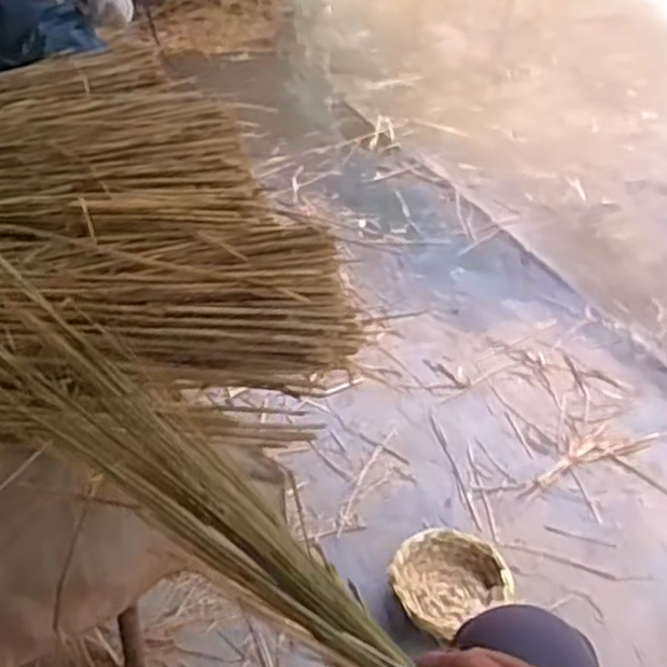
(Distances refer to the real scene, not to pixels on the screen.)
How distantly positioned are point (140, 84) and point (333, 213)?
0.992 meters

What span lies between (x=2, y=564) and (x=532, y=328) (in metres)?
1.251

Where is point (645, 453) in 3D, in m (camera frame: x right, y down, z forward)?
(0.576, 0.221, 1.490)

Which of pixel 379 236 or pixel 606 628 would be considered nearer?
pixel 606 628

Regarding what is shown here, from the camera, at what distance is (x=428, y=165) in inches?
91.40

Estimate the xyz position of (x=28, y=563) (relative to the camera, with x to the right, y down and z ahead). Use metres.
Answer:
(-0.303, 0.228, 0.791)

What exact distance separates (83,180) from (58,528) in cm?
38.3

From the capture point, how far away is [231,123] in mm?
1010

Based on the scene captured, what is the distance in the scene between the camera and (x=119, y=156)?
936mm

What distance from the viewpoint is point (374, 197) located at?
215.9 centimetres

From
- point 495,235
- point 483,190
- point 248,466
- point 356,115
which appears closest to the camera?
point 248,466

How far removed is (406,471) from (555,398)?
37.7 centimetres

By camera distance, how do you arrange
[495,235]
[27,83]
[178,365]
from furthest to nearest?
[495,235] > [27,83] > [178,365]

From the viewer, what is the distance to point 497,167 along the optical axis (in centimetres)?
236.1

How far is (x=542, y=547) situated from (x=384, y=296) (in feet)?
2.343

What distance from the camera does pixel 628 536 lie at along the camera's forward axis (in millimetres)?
1345

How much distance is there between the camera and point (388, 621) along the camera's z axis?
1.220 metres

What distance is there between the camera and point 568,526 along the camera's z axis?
1361 millimetres

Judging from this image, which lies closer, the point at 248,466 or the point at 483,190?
the point at 248,466

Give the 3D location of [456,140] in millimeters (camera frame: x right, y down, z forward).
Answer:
(364, -571, 2406)

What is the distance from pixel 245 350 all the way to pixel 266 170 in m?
1.453

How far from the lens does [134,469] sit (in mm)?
725

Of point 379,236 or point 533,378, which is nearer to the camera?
point 533,378
